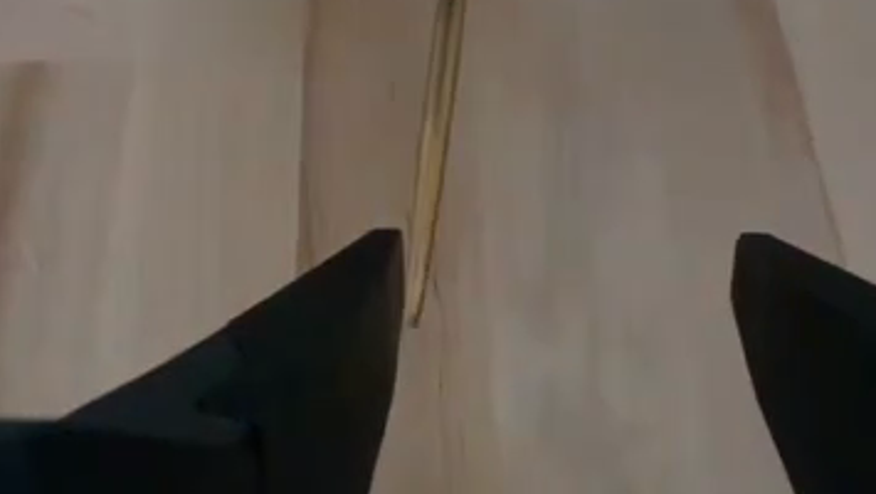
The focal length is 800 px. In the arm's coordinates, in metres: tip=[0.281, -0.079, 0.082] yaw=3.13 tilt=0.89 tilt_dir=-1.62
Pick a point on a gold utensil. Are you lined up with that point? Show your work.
Gold utensil: at (438, 109)
Where the gripper would land, going straight down: (539, 416)
Gap right in the picture ≈ -0.026 m
Gap up in the picture ≈ 0.080 m
Picture right, in the arm's axes = (cos(yaw), sin(yaw)) = (cos(3.13), sin(3.13)) = (-1.000, 0.012)
Picture up, in the arm's axes = (-sin(yaw), cos(yaw)) = (-0.012, -1.000)
Move = gap right * picture right + gap up * picture up = -0.026 * (-1.000, 0.012) + 0.080 * (-0.012, -1.000) = (0.025, -0.080) m
Target = tip + move = (0.281, -0.079) + (0.025, -0.080) = (0.306, -0.159) m
Length of the move = sqrt(0.025^2 + (-0.080)^2) = 0.084 m
Lined up (within 0.02 m)? 0.084 >= 0.02, so no
